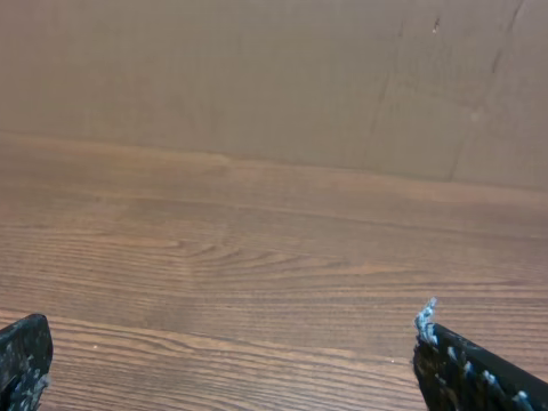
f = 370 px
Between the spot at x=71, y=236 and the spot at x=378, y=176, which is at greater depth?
spot at x=378, y=176

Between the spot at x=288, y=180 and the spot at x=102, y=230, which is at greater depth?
spot at x=288, y=180

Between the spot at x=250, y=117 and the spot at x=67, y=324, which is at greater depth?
spot at x=250, y=117

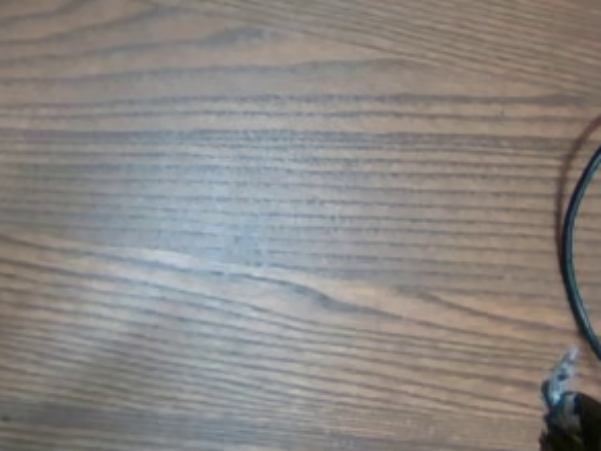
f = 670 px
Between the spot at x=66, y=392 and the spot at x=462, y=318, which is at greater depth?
spot at x=462, y=318

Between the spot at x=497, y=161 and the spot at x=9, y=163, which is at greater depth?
spot at x=497, y=161

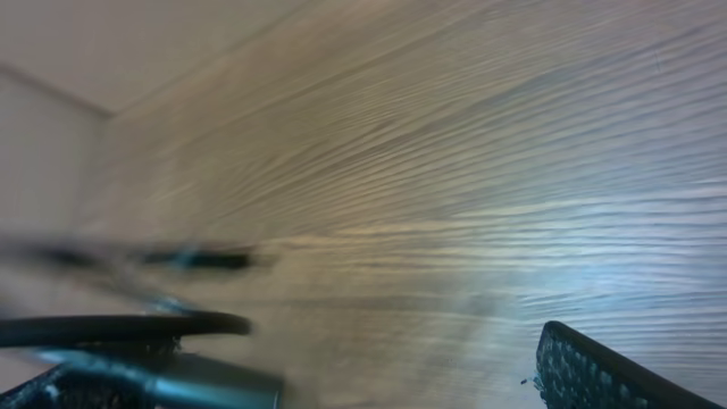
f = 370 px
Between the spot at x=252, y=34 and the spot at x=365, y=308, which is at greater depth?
spot at x=252, y=34

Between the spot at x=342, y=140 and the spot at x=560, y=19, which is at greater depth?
spot at x=342, y=140

